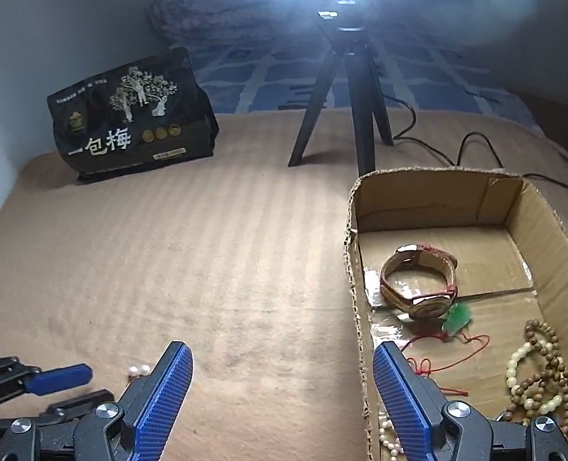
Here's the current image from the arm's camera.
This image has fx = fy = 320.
Can you tell how far pixel 479,65 is from the camera? 64.3 cm.
does pixel 365,107 sit further than 20 cm away from the lens
Write 1 for yes and 0 for no. 1
Is the separation between pixel 282,402 and the camera under 40 cm? Write 1 for yes and 0 for no. 1
What distance separates pixel 223,39 from the camera? 90.4 cm.
How much further away from here is pixel 242,98 than pixel 268,129? 13.2 cm.
